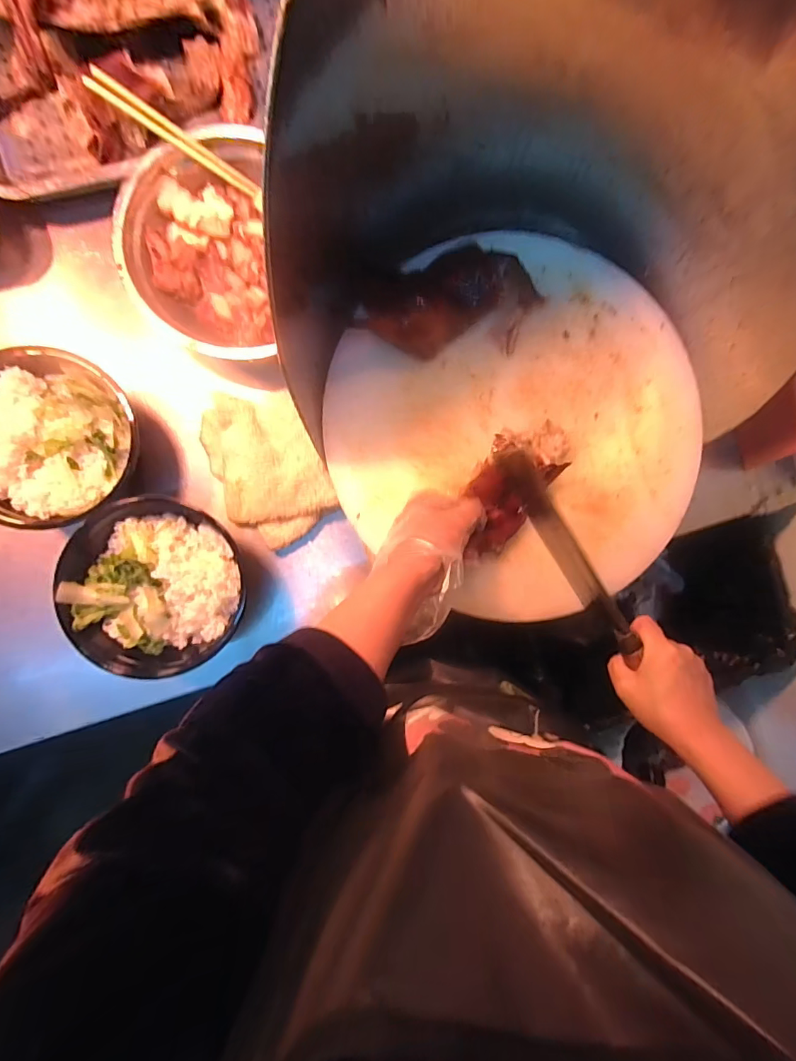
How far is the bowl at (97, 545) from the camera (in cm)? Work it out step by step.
Opposite edges: (52, 586), (243, 586)
Actual size ≈ 19.4 cm
Size in pixels = 243 - 52 = 191 px
Focal length ≈ 460 px
Depth = focal length * actual size / size in pixels = 460 * 19.4 / 191 = 46.7 cm
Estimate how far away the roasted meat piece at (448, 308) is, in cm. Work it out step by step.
Opposite edges: (352, 318), (543, 301)
Actual size ≈ 19.3 cm
Size in pixels = sqrt((543 - 352)^2 + (318 - 301)^2) = 192 px
Depth = focal length * actual size / size in pixels = 460 * 19.3 / 192 = 46.2 cm
